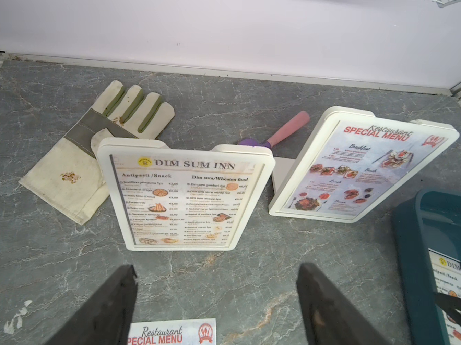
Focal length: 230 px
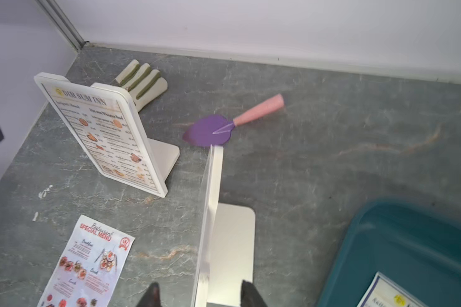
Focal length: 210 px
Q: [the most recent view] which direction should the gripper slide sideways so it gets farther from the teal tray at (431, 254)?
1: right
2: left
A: 2
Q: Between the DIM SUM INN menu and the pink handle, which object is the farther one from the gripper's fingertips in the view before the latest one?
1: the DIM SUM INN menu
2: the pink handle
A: 2
